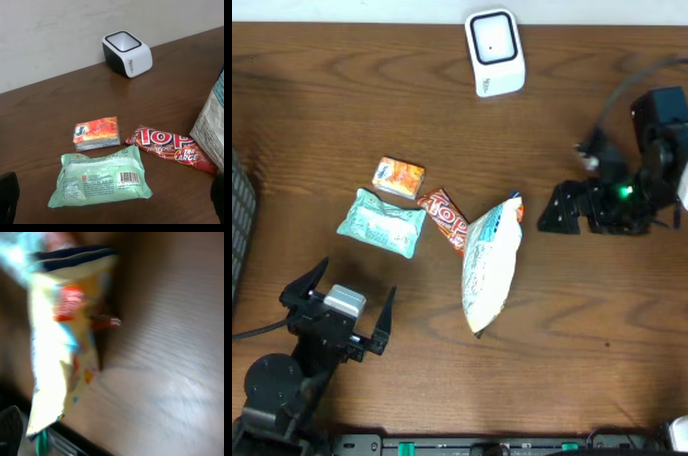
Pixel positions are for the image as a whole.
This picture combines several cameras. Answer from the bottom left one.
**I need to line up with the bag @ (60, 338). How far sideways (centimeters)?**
5 centimeters left

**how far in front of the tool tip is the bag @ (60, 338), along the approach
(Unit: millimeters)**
96 millimeters

